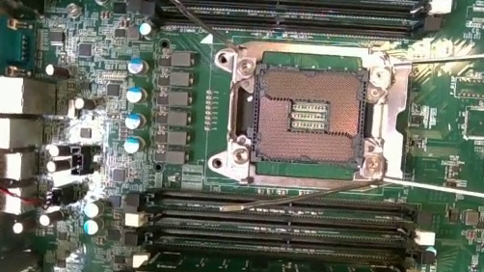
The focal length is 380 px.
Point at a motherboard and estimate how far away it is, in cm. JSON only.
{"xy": [193, 140], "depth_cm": 20.6}
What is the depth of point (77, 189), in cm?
20.9
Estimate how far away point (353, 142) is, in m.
0.202
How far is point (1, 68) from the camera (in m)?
0.195
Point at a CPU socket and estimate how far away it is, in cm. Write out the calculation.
Location: (302, 116)
Endpoints: (230, 111), (395, 122)
Apparent size = sqrt((395 - 230)**2 + (122 - 111)**2) = 165 px
Physical size ~ 8.6 cm
Depth = focal length * physical size / apparent size = 380 * 8.6 / 165 = 19.8 cm
